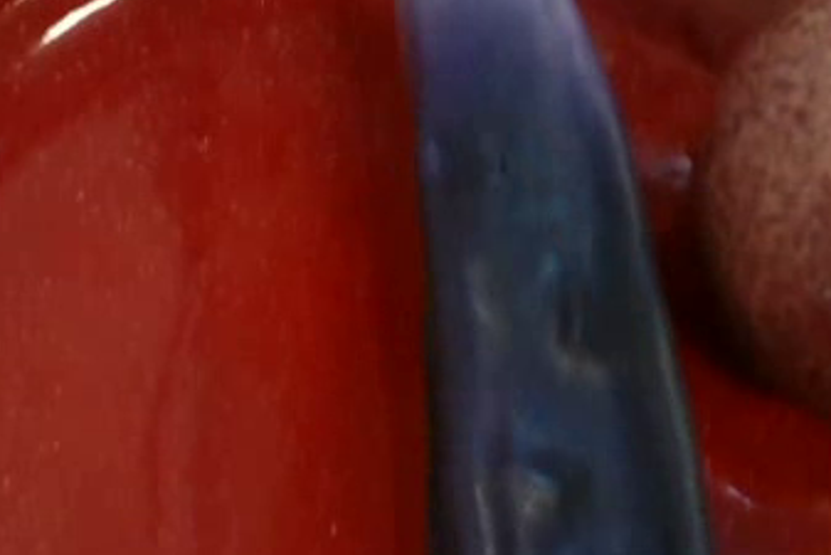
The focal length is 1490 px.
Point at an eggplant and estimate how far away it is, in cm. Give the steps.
Position in the image: (570, 534)
Edge pixels: (431, 388), (677, 366)
Size in the image = √((677 − 431)² + (388 − 366)²) = 247 px
Physical size ≈ 3.0 cm
Distance from the camera = focal length × physical size ÷ size in the image = 1490 × 3.0 ÷ 247 = 18.1 cm
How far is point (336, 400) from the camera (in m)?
0.240
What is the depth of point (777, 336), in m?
0.200
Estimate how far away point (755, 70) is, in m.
0.199
